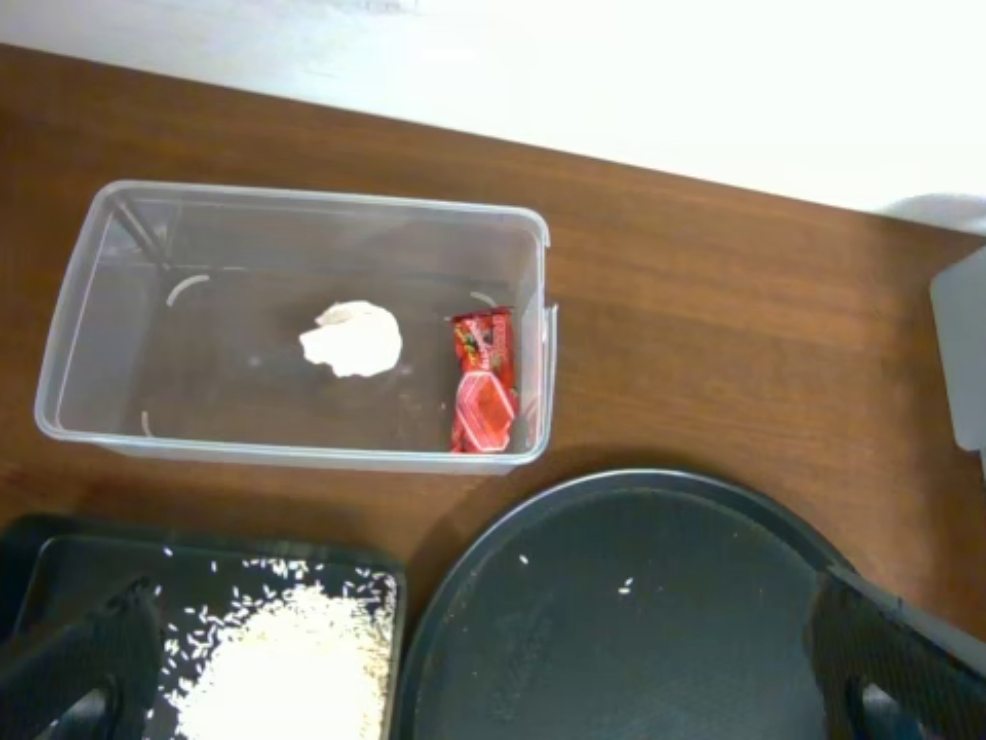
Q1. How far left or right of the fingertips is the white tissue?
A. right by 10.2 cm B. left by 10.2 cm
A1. B

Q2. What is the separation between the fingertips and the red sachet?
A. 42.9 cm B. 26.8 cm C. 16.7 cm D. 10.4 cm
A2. A

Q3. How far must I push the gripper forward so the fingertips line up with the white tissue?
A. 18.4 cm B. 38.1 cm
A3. B

